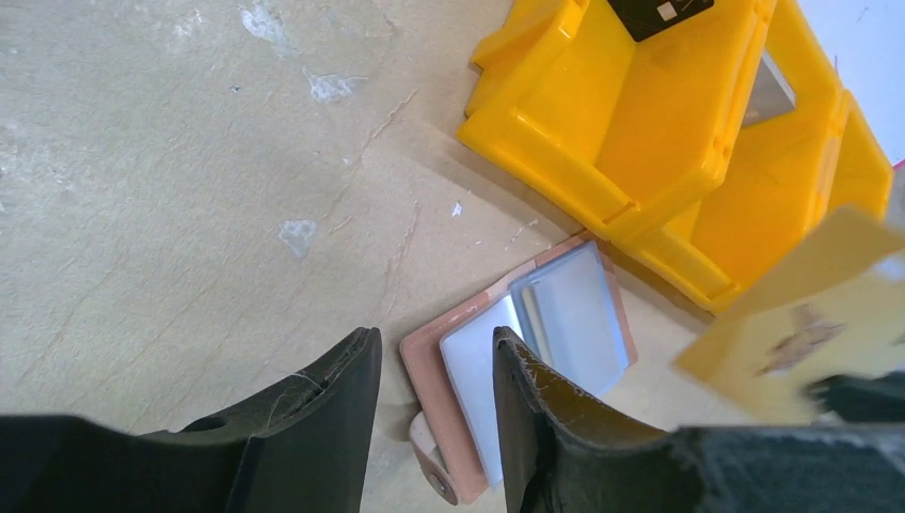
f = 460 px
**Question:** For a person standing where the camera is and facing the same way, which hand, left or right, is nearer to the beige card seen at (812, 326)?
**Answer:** Right

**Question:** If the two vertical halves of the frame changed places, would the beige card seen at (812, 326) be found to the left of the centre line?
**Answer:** Yes

